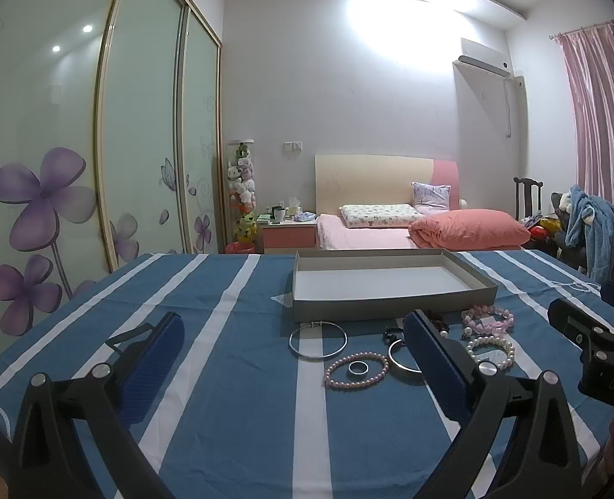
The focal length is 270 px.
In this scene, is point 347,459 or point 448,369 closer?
point 448,369

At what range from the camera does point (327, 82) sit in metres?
2.151

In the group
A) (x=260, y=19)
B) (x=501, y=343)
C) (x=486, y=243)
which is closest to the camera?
(x=501, y=343)

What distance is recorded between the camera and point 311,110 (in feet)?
7.341

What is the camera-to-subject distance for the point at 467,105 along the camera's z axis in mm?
2195

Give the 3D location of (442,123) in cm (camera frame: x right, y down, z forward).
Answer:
(142.8, -129.2, 226.5)

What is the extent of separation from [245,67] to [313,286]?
2.509m

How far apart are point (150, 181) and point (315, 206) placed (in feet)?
5.206

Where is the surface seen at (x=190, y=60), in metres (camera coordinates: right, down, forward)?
(-0.836, -1.371, 1.419)

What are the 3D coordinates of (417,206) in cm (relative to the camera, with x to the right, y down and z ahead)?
(103.4, -39.9, 230.5)

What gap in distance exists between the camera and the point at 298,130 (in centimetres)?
229.1

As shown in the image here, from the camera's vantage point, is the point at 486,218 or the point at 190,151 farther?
the point at 190,151

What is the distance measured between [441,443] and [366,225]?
193.6 cm

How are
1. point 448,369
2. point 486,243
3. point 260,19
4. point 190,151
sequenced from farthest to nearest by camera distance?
point 260,19, point 190,151, point 486,243, point 448,369

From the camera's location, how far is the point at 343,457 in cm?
15.8

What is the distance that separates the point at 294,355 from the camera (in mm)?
284

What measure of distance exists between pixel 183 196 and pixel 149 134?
513mm

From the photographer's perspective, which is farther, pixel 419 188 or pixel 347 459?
pixel 419 188

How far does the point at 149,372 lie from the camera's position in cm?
7.1

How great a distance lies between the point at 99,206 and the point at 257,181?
174.7 cm

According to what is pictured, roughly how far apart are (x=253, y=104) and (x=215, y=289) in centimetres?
229.5

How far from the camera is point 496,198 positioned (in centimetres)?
248.7

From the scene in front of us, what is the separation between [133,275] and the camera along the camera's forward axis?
48.6 centimetres
